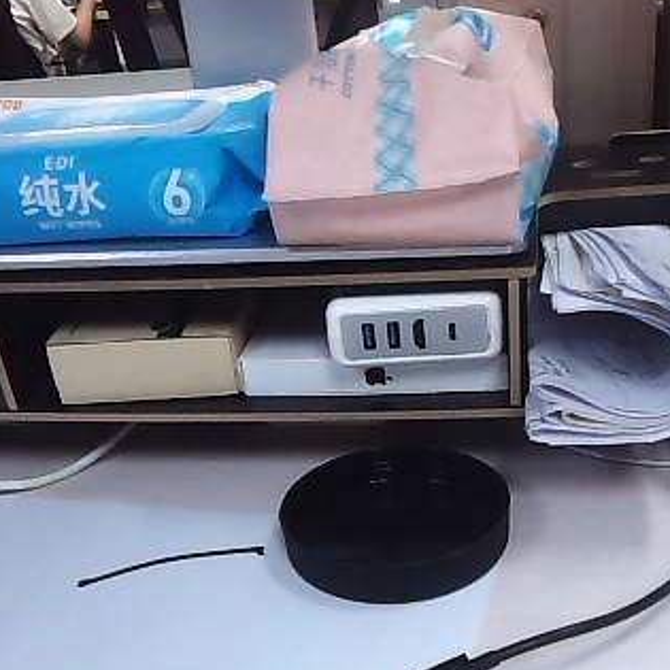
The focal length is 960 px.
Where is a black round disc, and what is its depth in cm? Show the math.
Location: (394, 524)
Edges: (279, 525), (509, 525)
Apparent span = 509 − 279 = 230 px
Actual span ≈ 9.8 cm
Distance = focal length × actual span / apparent span = 960 × 9.8 / 230 = 40.9 cm
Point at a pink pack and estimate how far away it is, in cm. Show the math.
Location: (413, 128)
Edges: (269, 127), (558, 127)
Apparent span = 558 − 269 = 289 px
Actual span ≈ 13.0 cm
Distance = focal length × actual span / apparent span = 960 × 13.0 / 289 = 43.2 cm
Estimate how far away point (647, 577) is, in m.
0.389
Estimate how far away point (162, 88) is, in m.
0.600
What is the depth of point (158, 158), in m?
0.420
